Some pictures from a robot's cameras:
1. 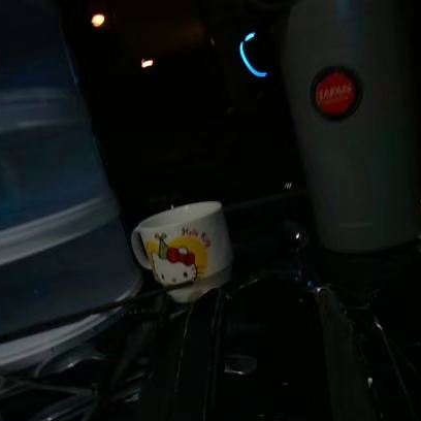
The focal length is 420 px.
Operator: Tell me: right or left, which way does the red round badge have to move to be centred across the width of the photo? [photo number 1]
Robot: Left
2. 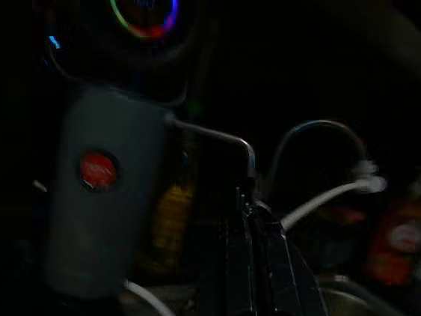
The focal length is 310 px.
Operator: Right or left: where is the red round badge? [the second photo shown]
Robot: Left
